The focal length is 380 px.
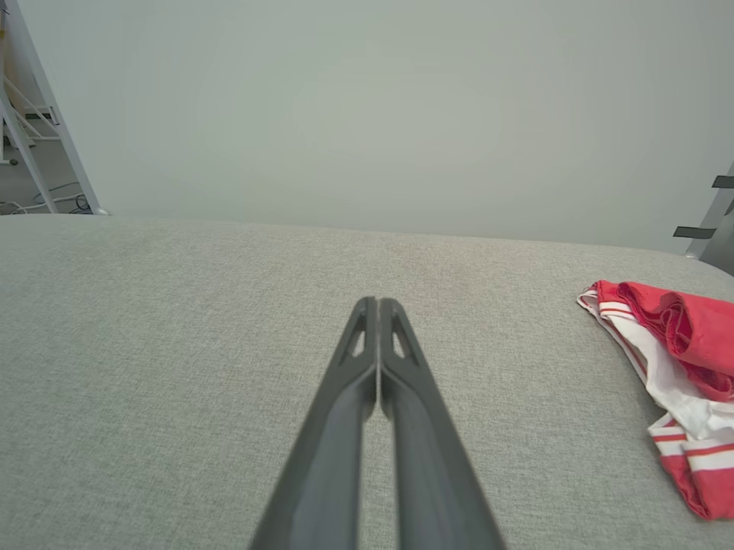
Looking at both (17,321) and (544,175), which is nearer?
(17,321)

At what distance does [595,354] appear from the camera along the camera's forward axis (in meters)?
0.289

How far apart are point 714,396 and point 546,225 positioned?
1.603ft

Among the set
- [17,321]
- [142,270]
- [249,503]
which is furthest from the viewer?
[142,270]

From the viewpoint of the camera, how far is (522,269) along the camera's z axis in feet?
1.297

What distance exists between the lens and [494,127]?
23.34 inches

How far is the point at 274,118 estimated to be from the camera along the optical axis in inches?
25.18

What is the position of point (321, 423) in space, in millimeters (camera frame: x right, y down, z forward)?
(-8, 27, 67)

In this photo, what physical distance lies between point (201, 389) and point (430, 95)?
0.525 m

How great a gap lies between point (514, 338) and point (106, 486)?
291 mm

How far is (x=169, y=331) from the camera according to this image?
0.305m

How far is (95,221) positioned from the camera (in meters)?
0.508

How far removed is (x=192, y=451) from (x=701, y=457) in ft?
0.967

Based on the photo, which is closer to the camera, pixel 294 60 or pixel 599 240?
pixel 294 60

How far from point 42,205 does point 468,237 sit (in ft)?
5.749

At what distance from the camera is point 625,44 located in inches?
19.78

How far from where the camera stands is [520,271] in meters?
0.392

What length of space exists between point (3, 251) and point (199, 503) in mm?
427

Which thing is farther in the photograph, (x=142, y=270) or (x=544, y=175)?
(x=544, y=175)

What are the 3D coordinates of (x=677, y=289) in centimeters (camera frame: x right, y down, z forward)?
(31.1, 1.4, 37.2)

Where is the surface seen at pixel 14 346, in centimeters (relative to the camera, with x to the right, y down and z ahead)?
(-28.5, 5.8, 29.3)

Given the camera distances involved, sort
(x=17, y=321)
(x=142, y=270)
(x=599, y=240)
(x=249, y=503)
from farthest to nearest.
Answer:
(x=599, y=240) > (x=142, y=270) > (x=17, y=321) > (x=249, y=503)

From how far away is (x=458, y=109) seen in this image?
0.586 m
